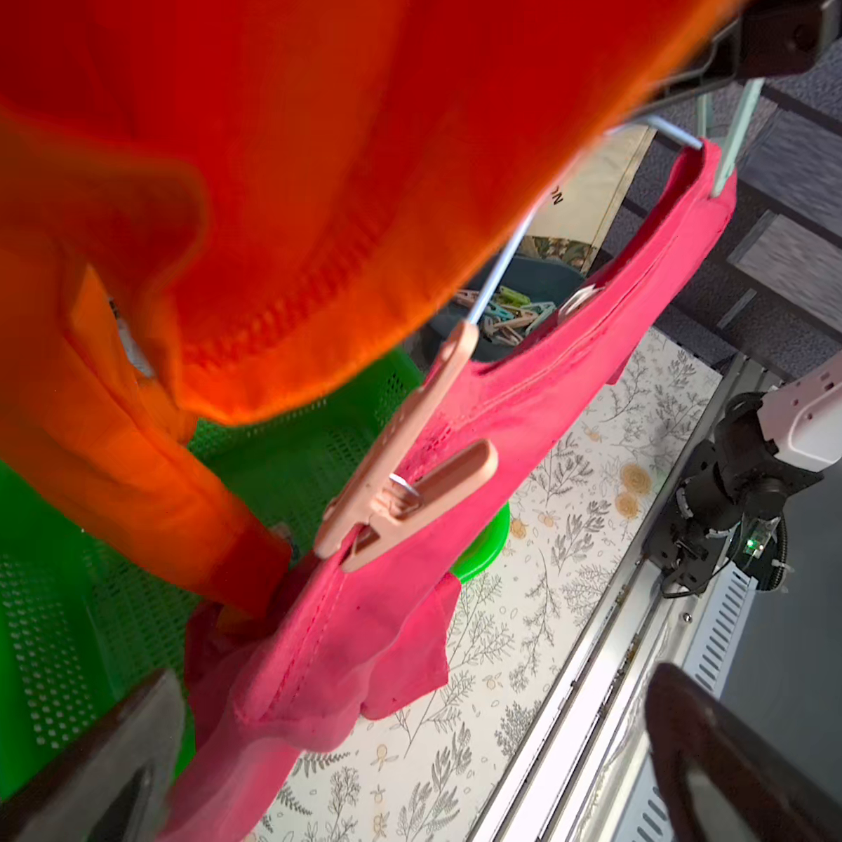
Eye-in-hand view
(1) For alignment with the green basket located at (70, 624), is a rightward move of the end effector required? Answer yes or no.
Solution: No.
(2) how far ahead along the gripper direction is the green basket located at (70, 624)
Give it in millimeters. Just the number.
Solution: 203
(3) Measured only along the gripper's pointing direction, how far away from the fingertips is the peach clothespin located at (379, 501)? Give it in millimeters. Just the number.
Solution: 52
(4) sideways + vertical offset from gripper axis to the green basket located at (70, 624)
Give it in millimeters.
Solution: 267 left / 217 down
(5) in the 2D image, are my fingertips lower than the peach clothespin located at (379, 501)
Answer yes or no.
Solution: Yes.
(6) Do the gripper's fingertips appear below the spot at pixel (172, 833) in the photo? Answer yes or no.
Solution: No.
